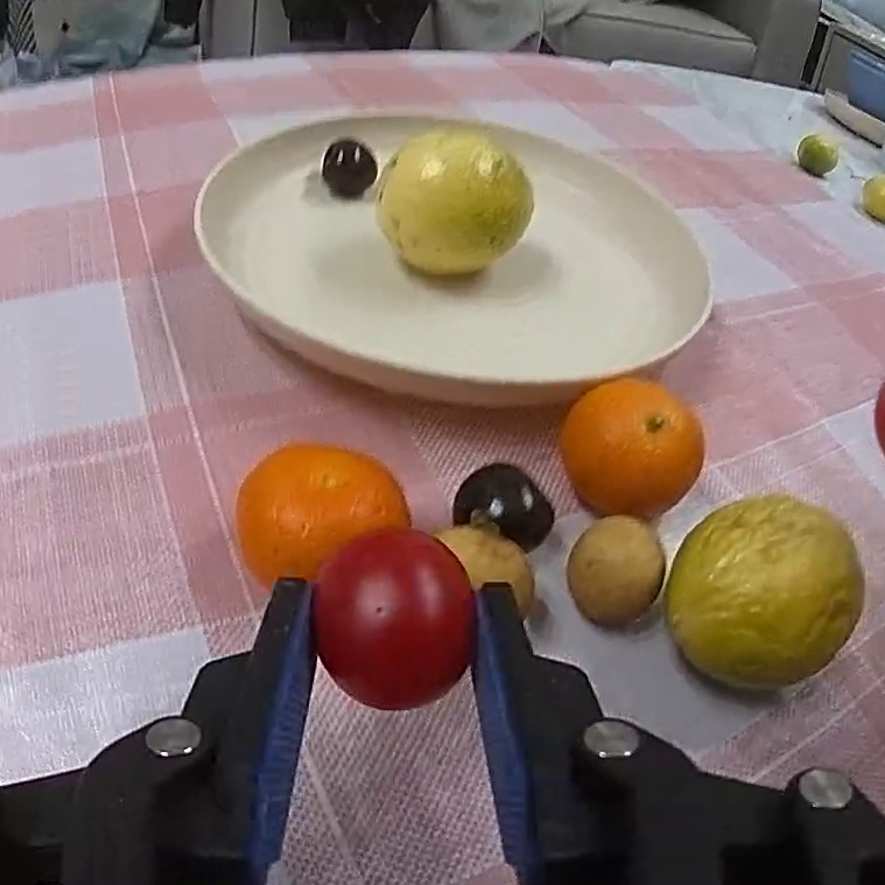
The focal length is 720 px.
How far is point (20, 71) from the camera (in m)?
1.150
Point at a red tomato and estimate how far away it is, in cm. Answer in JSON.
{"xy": [395, 608], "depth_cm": 10.8}
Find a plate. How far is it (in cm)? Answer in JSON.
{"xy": [602, 292], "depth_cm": 27.6}
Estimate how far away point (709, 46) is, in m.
1.287
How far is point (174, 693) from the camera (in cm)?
14.7
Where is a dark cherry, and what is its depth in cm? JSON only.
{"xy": [350, 170], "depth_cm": 29.5}
